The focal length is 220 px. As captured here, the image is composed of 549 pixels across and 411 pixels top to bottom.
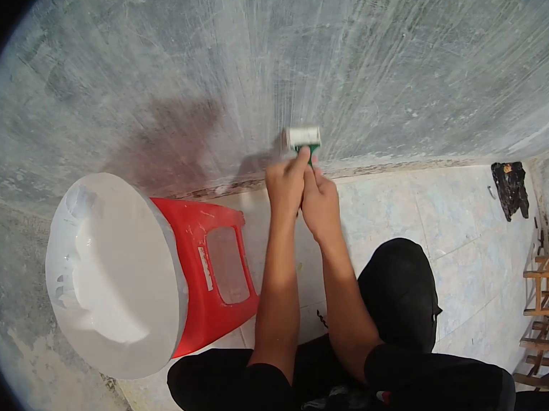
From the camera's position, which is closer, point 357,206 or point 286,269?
point 286,269

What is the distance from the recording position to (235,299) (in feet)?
2.24

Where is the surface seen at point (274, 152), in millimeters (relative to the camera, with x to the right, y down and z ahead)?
(-2, -127, 522)

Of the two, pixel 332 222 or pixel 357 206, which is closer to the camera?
pixel 332 222

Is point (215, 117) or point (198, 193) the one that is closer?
point (215, 117)

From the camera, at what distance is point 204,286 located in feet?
0.90

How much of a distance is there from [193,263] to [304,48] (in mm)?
309

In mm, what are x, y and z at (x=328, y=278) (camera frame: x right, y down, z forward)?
(90, 124, 353)

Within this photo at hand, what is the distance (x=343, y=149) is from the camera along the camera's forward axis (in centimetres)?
55.2

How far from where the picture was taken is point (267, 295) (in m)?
0.35

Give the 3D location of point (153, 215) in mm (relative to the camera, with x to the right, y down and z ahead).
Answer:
(-117, 9, 189)

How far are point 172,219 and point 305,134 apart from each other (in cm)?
27.2

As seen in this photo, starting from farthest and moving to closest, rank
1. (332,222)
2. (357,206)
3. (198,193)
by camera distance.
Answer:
1. (357,206)
2. (198,193)
3. (332,222)

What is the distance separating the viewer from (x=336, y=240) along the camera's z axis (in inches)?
13.17

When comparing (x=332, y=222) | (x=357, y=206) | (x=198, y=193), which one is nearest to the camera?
(x=332, y=222)

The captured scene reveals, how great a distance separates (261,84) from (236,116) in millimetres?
84

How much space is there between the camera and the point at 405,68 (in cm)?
25.5

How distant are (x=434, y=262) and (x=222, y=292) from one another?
0.84 metres

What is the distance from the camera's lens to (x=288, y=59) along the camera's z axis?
0.24 m

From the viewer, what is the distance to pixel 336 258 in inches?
13.13

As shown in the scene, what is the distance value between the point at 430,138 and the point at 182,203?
2.175 feet

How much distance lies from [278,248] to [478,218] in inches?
44.26

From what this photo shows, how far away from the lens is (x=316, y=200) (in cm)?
33.7
